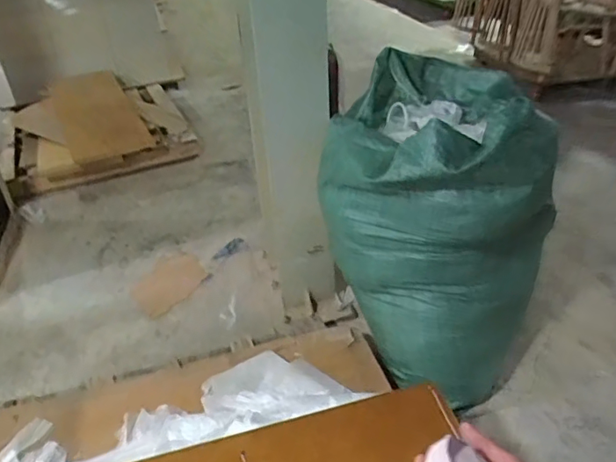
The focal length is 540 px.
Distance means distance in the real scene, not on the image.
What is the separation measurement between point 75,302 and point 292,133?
3.580 feet

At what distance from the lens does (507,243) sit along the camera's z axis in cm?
136.3

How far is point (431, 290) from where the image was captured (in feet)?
4.863

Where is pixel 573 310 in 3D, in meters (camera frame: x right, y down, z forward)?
(0.921, 0.276, 1.874)

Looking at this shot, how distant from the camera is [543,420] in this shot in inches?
61.49

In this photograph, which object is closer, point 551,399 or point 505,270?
point 505,270

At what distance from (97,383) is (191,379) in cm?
28.5

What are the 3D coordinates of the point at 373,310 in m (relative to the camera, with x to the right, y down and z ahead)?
(0.193, 0.236, 1.605)

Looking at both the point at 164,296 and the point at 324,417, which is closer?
the point at 324,417

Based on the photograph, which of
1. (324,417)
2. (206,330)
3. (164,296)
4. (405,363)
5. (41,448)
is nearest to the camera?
(324,417)

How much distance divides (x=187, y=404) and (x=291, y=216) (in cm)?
66.0

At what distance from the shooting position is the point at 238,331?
194.2cm

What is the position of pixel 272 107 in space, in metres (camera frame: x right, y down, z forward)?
(-0.102, -0.357, 1.564)

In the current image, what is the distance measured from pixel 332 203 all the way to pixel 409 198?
237 mm

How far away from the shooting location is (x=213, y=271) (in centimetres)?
212.7

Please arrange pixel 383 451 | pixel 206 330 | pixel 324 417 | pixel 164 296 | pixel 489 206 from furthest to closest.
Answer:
1. pixel 164 296
2. pixel 206 330
3. pixel 489 206
4. pixel 324 417
5. pixel 383 451

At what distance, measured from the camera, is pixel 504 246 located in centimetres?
137.1

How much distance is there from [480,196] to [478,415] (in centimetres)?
69.2

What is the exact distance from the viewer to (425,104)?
1.556 metres

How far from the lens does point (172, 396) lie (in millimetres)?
1573

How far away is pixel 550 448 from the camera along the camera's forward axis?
147.2 centimetres

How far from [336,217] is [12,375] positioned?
1.207 metres

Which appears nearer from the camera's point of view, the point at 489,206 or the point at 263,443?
the point at 263,443
